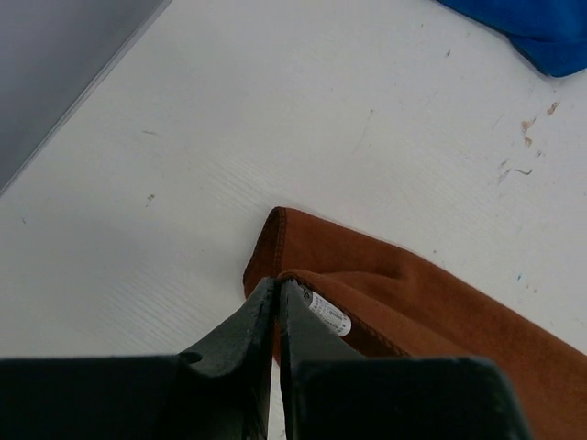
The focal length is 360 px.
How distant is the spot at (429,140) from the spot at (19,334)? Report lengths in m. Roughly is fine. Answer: 0.33 m
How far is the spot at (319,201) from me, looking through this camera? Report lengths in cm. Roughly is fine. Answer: 28 cm
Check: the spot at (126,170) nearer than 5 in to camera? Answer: no
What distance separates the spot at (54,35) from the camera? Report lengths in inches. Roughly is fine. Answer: 10 in
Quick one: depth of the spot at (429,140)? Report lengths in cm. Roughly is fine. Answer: 29 cm
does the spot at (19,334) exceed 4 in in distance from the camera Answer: yes
